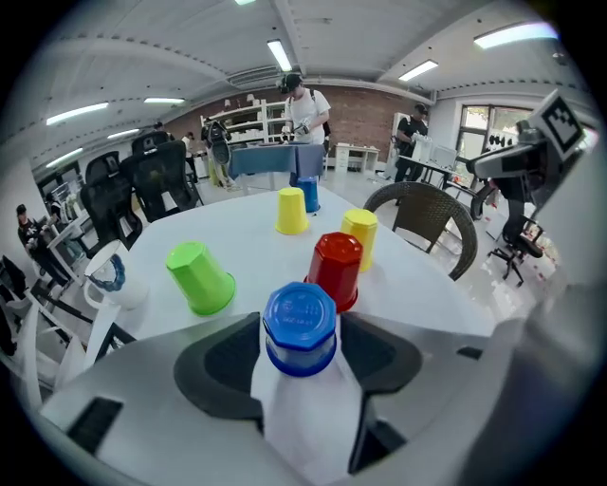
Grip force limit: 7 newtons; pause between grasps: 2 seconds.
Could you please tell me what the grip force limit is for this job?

The grip force limit is 7 newtons.

Determine whether the green cup near (201,278) or the yellow cup near (360,233) is closer to the camera.

The green cup

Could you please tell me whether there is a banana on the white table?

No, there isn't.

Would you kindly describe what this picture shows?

A gripper reaches over a white table with colourful upside-down cups and a white mug, in a busy room with chairs and people in the background.

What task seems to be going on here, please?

Picking up or arranging plastic cups

the depth at the red cup near (337,267)? No need to be exact. Spell it out.

Thirteen centimetres

